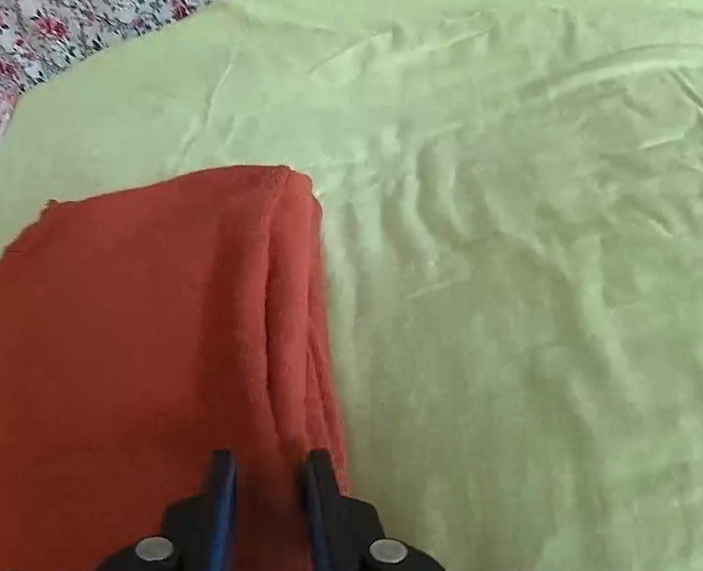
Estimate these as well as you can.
What is the distance between the camera and the surface at column 388, row 236, in cm? Leave out the unit. 22
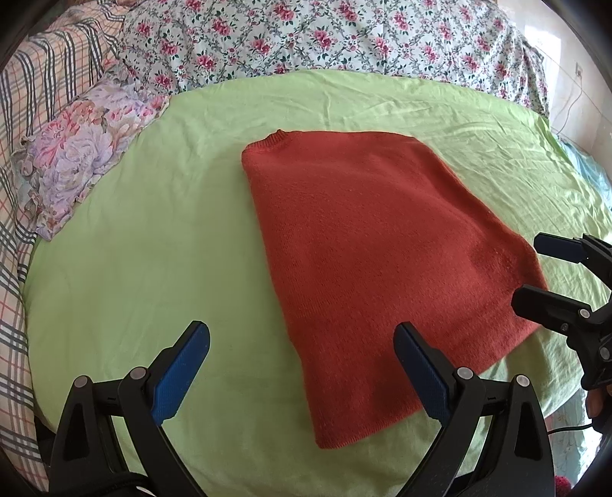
What is the distance between the camera and the surface at column 279, row 402, in cm? Leave out the unit. 14
